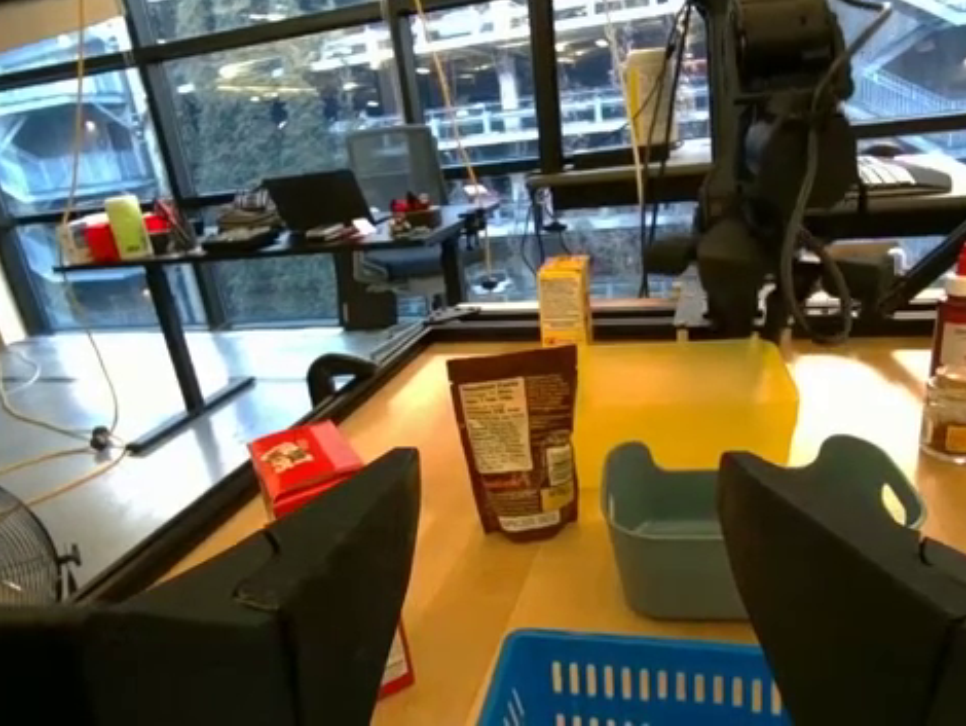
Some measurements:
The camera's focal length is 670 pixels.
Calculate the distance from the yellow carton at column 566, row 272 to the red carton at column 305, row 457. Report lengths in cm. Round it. Just about 35 centimetres.
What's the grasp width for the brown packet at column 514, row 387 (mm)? Looks like 66 millimetres.
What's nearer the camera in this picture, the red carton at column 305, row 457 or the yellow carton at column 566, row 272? The nearer one is the red carton.
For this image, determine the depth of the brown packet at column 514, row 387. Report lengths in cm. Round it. Estimated at 40 centimetres.
